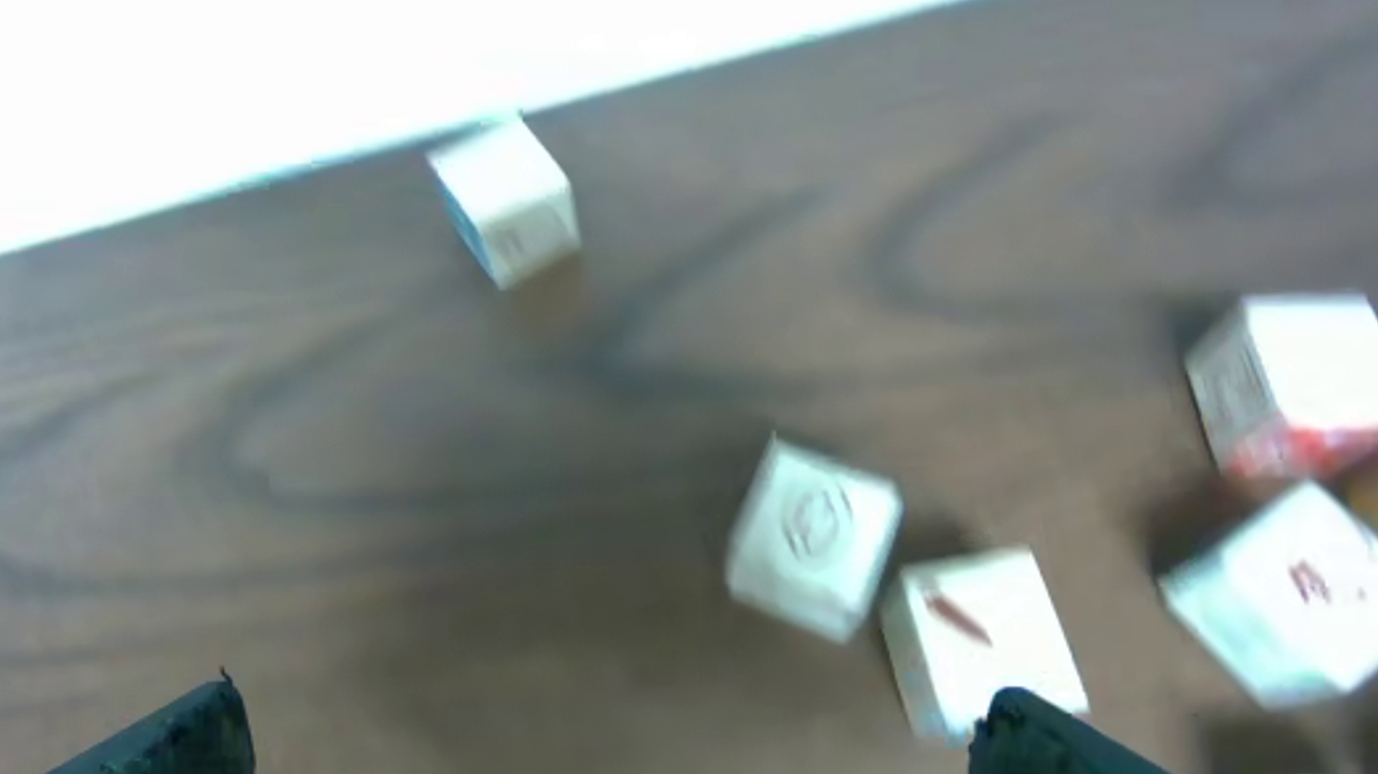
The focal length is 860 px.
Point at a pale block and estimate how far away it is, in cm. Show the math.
Pixel: (972, 635)
Edge pixels: (894, 664), (1060, 623)
Apparent span = sqrt((1060 - 894)**2 + (664 - 623)**2) = 171 px
Physical span ~ 3.7 cm
Distance from the camera = focal length * physical span / apparent span = 860 * 3.7 / 171 = 18.6 cm
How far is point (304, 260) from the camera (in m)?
0.279
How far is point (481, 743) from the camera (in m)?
0.209
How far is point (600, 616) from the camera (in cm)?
22.0
